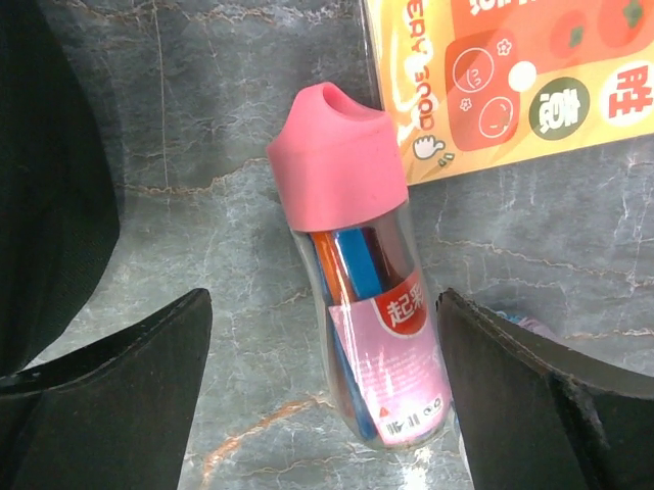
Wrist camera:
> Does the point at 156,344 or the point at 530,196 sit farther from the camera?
The farther one is the point at 530,196.
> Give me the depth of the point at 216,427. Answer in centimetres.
About 21.6cm.
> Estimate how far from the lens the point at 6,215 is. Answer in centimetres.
Estimated at 15.2cm.
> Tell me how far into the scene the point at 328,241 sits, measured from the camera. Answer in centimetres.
Looks like 14.3cm.
